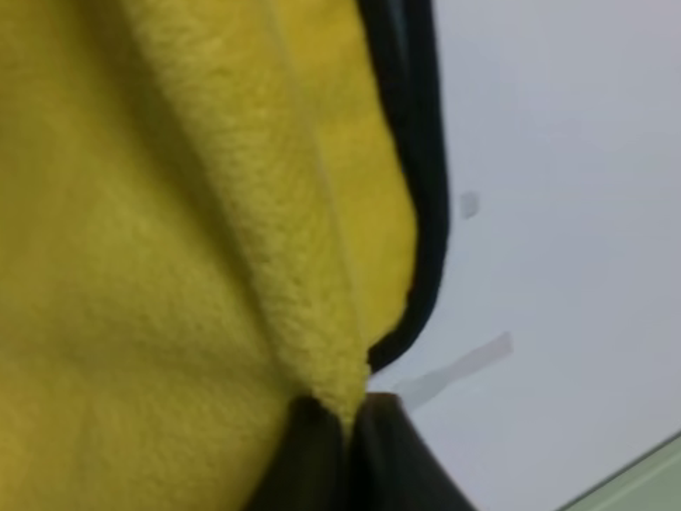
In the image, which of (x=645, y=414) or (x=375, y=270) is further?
(x=645, y=414)

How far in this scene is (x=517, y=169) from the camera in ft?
0.862

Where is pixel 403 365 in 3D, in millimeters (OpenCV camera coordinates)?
(19, 34, 263)

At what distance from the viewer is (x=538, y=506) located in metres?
0.291

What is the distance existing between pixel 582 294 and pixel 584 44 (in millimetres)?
79

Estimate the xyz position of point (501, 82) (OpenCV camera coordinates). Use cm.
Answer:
(4.8, -5.1, 25.5)

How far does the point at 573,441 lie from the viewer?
0.290m

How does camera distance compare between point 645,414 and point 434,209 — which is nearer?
point 434,209

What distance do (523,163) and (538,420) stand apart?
85mm

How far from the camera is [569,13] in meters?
0.258

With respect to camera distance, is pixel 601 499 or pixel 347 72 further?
pixel 601 499

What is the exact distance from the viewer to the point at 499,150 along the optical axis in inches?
10.21

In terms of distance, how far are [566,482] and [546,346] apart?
0.050 metres

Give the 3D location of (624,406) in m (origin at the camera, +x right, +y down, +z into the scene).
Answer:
(0.095, 0.051, 0.295)

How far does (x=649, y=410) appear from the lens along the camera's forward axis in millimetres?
299

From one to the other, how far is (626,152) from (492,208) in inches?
1.95

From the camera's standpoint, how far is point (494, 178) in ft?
0.855

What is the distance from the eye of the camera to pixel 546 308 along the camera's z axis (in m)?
0.276

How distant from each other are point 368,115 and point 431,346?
77 millimetres

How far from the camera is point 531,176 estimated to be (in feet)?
0.869
